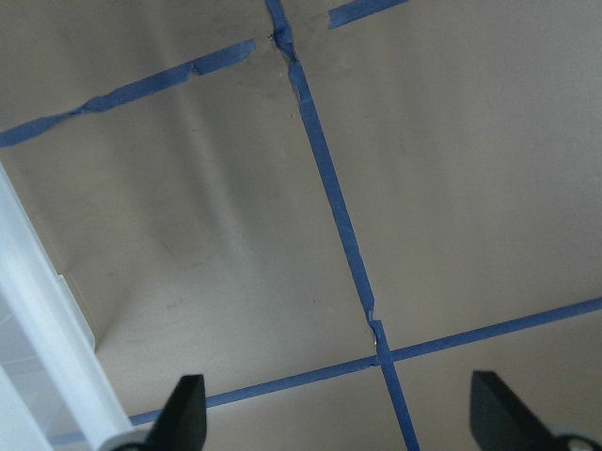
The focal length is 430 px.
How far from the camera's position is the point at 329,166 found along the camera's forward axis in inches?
11.32

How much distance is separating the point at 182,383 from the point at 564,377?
31.8cm

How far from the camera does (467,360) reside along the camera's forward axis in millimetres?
334

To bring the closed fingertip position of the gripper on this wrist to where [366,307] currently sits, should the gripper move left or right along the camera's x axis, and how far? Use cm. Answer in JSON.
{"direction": "right", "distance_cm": 3.3}

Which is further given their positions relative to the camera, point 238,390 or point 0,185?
point 238,390

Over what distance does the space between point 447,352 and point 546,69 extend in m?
0.209

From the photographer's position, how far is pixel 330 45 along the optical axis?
0.263 metres

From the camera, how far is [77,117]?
282 mm

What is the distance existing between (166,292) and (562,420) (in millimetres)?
330

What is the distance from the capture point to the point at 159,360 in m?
0.343

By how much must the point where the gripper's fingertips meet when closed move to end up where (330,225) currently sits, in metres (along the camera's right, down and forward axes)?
(0.006, -0.058, 0.141)

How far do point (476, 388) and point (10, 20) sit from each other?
320 mm

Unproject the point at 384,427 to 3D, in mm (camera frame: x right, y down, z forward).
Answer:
(64, 169, 358)

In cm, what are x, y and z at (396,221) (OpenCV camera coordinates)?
(6.2, -0.1, 29.8)

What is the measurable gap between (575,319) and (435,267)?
11.4 centimetres

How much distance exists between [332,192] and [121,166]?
143mm

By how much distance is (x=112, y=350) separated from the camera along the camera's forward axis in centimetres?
34.1

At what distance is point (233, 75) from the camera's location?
27.0cm

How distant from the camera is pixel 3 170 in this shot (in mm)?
294

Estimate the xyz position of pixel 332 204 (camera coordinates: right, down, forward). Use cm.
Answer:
(1.8, -1.2, 29.6)

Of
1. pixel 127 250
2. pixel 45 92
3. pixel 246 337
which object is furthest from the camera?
pixel 246 337

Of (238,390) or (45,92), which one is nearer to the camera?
(45,92)

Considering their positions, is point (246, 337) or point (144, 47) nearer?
point (144, 47)

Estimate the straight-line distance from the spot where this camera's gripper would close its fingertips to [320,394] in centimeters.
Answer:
20.5

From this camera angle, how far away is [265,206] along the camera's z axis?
29.8cm

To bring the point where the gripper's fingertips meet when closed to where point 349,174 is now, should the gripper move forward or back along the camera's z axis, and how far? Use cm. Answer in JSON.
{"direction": "forward", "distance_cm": 12.9}

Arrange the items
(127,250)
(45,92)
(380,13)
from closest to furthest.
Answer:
(380,13), (45,92), (127,250)
